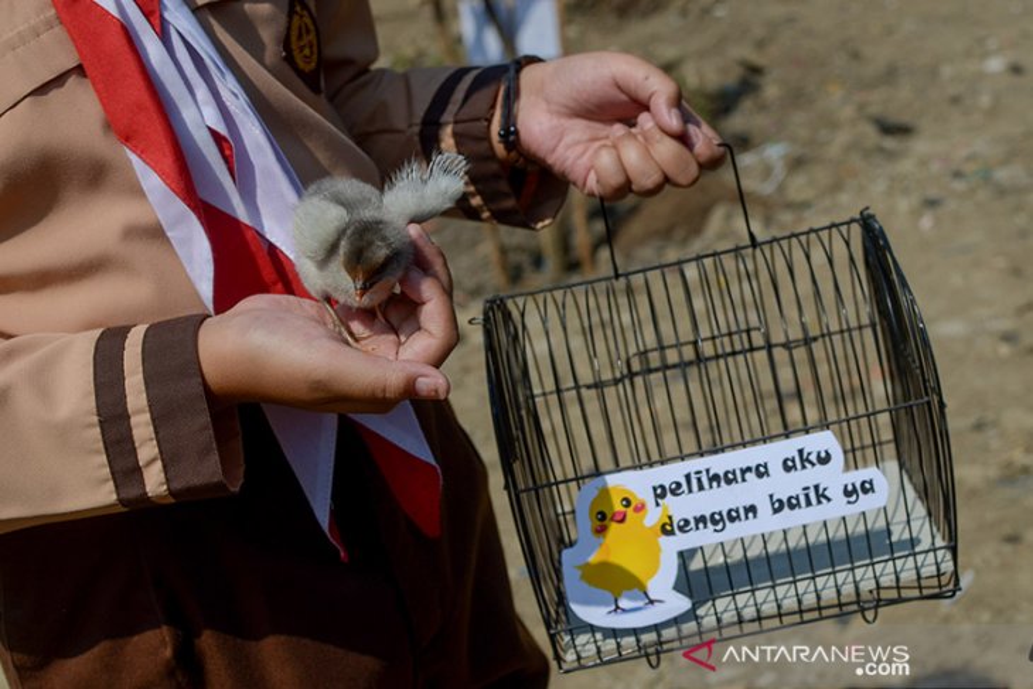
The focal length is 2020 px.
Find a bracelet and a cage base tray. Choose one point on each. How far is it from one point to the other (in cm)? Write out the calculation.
Bracelet: at (511, 102), depth ~ 115.0 cm
Cage base tray: at (786, 580), depth ~ 113.6 cm
Offset across the image ~ 31.1 cm
Depth offset = 115.0 - 113.6 = 1.4 cm
Straight-line distance = sqrt(offset across the image**2 + depth offset**2) = sqrt(31.1**2 + 1.4**2) = 31.1 cm
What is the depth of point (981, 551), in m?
1.626
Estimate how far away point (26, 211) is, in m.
0.966
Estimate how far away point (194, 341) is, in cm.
94.5
